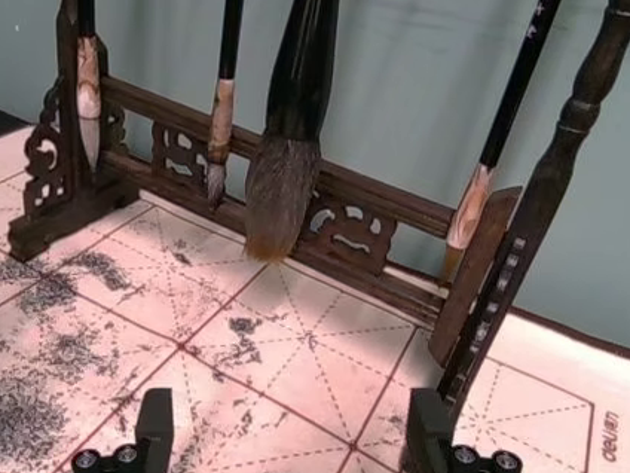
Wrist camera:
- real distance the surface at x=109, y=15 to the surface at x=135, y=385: 10.8 inches
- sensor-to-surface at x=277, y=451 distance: 10.4 inches
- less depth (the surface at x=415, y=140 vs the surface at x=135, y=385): The surface at x=135, y=385
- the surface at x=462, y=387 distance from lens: 10.3 inches
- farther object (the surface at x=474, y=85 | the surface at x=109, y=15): The surface at x=109, y=15
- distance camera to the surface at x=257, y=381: 11.6 inches
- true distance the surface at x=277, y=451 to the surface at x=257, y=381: 1.6 inches
